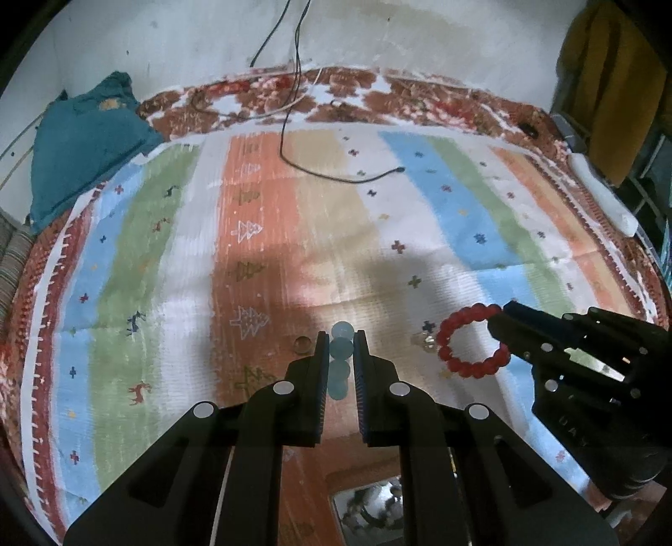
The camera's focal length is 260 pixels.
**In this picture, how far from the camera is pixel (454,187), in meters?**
The estimated depth of pixel (454,187) from the camera is 0.421 m.

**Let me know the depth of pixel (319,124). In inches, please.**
Pixel (319,124) has a depth from the camera of 19.8 in.

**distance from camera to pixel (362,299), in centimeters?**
From the viewpoint of this photo, pixel (362,299) is 28.2 cm away.

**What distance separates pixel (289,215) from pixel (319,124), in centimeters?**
The 3D distance between pixel (289,215) and pixel (319,124) comes to 30.2 cm.

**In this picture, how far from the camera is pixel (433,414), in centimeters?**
The distance from the camera to pixel (433,414) is 6.3 cm.

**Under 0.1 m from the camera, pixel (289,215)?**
No

